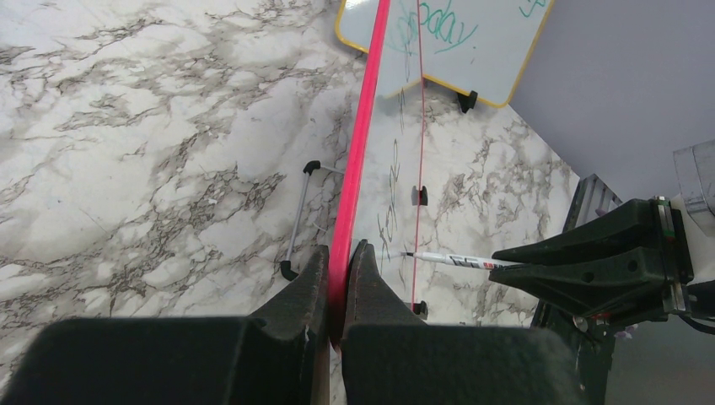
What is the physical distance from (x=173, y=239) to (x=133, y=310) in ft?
0.228

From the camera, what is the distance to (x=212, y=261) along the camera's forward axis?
34.7cm

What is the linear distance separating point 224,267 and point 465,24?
1.792ft

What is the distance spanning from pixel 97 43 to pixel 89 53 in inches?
0.70

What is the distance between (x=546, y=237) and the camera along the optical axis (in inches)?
24.94

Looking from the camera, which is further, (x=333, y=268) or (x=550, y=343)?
(x=333, y=268)

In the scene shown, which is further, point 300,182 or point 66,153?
point 300,182

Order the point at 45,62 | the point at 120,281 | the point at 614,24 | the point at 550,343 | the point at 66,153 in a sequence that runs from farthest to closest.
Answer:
the point at 614,24
the point at 45,62
the point at 66,153
the point at 120,281
the point at 550,343

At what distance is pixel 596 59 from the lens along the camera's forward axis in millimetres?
687

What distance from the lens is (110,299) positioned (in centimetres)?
29.6

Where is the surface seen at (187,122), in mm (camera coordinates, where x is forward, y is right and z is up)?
(398, -191, 92)

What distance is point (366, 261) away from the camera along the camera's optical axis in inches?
4.89

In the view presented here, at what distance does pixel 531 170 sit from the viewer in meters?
0.712

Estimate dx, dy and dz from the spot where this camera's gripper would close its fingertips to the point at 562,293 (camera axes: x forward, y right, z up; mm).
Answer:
(146, 172, -52)

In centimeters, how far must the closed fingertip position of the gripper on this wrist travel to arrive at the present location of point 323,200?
29.1

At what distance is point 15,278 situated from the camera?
0.898ft

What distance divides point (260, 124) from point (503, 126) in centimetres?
50.6

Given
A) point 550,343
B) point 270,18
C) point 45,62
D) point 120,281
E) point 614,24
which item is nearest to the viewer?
point 550,343

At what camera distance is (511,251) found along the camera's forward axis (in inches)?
12.42

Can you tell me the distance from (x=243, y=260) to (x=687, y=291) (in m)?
0.358

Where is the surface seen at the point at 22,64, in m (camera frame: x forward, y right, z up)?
(0.344, -0.323, 0.135)

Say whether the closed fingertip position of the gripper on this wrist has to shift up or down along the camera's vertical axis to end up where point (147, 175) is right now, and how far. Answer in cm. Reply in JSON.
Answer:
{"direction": "up", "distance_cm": 5.0}

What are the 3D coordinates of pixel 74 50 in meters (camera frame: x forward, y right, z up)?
(0.375, -0.299, 0.163)

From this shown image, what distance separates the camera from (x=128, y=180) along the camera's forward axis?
34.2cm

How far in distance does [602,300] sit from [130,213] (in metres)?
0.403

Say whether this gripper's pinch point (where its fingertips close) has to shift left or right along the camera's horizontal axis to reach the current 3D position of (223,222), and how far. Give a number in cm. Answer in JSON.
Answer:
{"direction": "left", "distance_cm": 13.3}
